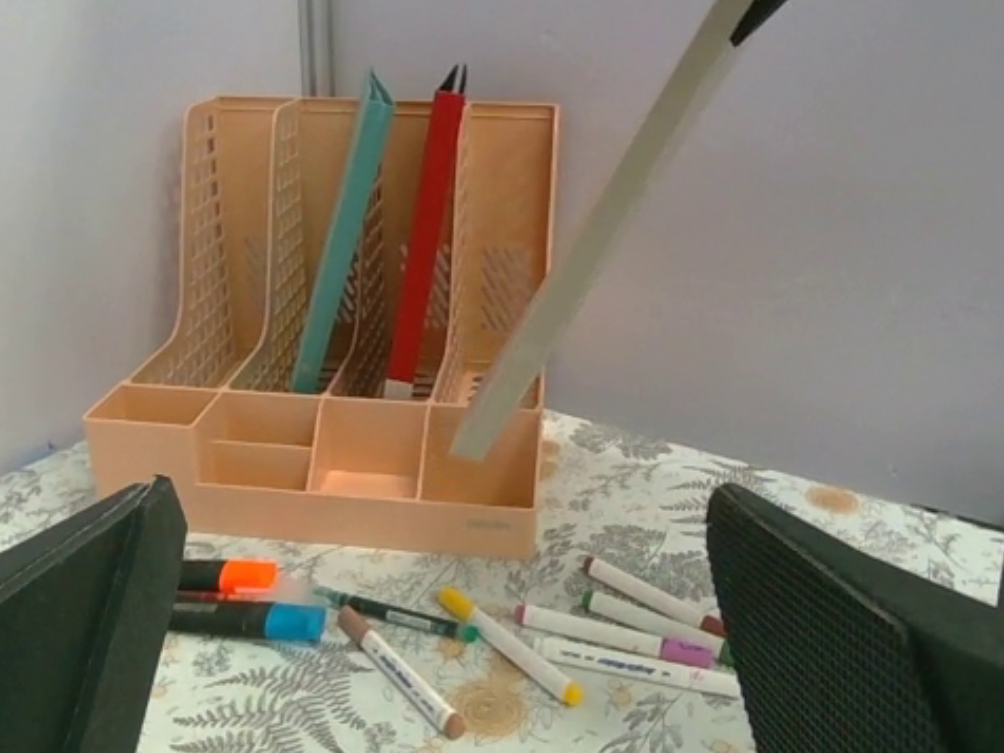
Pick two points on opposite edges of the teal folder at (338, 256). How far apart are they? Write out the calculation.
Physical size ≈ 23.3 cm
Endpoints: (305, 392), (382, 85)
Size in the image = √((382 − 305)² + (392 − 85)²) = 317 px
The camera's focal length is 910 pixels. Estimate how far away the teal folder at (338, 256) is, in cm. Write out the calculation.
Depth = focal length × physical size / size in the image = 910 × 23.3 / 317 = 66.9 cm
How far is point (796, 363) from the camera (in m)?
0.81
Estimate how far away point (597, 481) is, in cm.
74.9
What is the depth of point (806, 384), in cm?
81.0
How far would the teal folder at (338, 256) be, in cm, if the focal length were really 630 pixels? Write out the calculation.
Depth = focal length × physical size / size in the image = 630 × 23.3 / 317 = 46.3 cm
